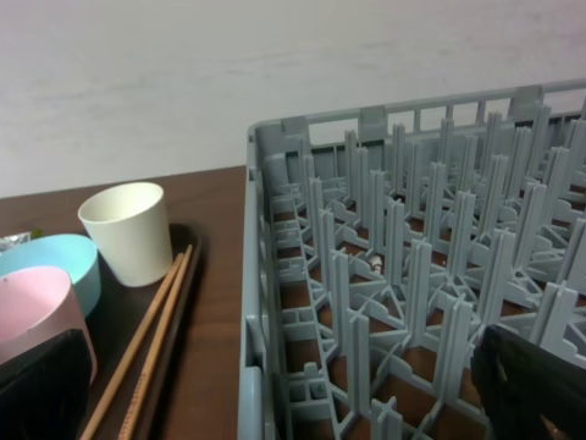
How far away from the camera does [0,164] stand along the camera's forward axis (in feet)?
1.909

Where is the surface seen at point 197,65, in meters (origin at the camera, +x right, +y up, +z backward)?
(-0.130, 0.210, -0.530)

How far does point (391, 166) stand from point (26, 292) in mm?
394

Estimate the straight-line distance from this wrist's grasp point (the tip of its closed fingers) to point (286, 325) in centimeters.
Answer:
21.5

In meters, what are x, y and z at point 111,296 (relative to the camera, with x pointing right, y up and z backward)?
(-0.172, -0.072, -0.368)

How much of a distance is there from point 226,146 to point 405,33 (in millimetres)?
291

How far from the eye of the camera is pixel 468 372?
0.837ft

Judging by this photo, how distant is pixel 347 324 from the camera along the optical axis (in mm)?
277

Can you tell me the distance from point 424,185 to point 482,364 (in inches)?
16.19

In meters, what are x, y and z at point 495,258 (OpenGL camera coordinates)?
(0.133, -0.025, -0.267)

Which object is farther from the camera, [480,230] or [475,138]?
[475,138]

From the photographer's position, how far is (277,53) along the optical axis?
1.739 feet

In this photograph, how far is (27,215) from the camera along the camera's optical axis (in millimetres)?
542

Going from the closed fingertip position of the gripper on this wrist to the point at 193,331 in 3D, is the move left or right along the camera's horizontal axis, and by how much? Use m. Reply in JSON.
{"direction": "left", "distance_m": 0.078}

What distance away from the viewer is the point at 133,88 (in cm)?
54.0

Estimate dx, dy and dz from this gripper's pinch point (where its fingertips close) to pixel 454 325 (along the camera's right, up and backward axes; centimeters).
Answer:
(9.6, -2.6, -13.4)

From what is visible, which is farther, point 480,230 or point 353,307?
point 480,230

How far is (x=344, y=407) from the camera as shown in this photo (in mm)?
250

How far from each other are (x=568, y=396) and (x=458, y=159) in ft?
1.446

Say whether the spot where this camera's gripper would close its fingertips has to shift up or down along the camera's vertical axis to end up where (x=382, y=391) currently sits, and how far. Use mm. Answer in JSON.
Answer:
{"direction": "down", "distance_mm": 77}

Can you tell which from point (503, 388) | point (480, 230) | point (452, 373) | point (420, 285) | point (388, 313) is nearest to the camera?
point (503, 388)

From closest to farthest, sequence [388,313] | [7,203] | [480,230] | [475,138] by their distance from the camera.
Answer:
[388,313] → [480,230] → [475,138] → [7,203]

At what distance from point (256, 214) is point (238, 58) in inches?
12.91

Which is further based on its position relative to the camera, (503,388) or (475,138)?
(475,138)

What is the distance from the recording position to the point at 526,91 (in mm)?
458

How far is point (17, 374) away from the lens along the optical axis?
66 mm

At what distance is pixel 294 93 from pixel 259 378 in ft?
1.516
